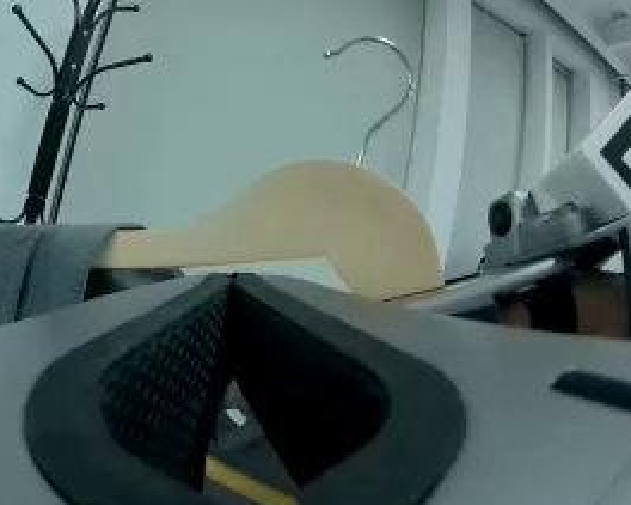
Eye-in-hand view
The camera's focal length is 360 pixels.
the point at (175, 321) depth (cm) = 8.4
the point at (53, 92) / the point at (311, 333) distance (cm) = 90.8
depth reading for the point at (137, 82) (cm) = 109.7
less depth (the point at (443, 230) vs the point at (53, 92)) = point at (53, 92)
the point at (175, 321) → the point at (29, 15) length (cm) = 127.0
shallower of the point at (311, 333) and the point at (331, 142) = point at (311, 333)
